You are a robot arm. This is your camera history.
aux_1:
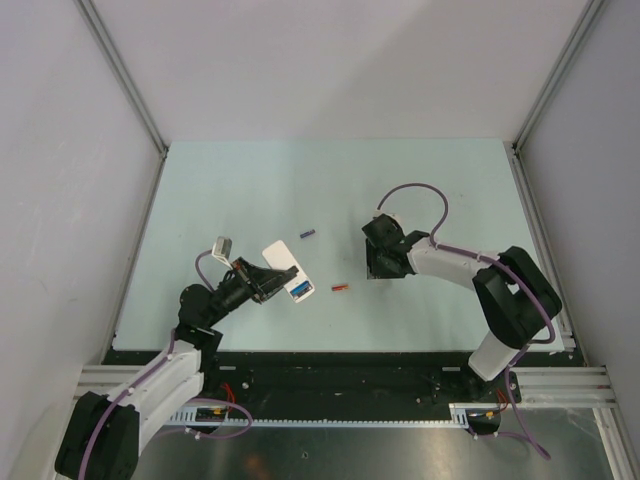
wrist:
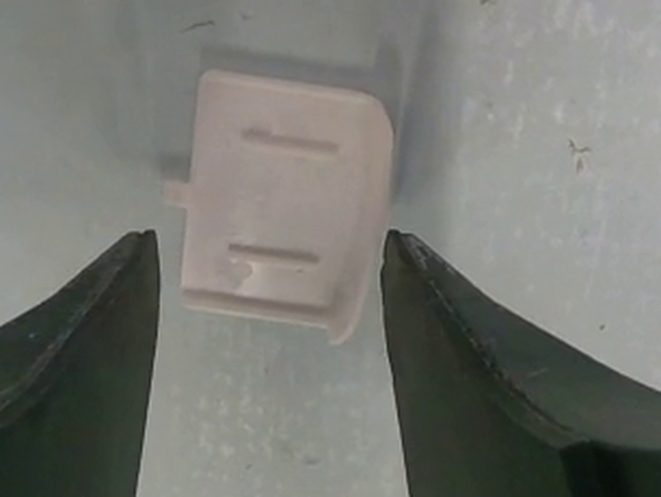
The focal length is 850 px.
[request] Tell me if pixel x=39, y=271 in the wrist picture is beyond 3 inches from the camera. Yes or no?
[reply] Yes
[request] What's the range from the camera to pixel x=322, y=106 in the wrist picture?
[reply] Approx. 5.9 inches
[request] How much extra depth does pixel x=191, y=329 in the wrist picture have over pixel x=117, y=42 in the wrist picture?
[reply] Approx. 1.2 inches
